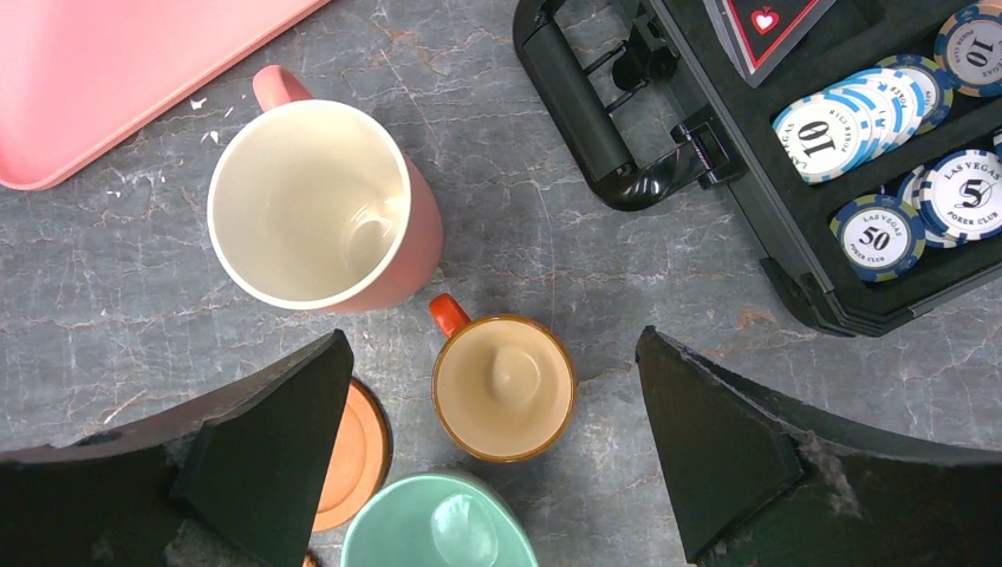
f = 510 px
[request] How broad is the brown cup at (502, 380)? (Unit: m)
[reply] 0.063 m.
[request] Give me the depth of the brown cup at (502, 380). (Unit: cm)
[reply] 27.7 cm.
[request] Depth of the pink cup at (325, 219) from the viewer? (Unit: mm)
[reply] 270 mm.
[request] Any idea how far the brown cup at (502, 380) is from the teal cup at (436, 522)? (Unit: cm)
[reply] 8.4 cm.
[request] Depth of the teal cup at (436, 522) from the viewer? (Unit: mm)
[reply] 275 mm.
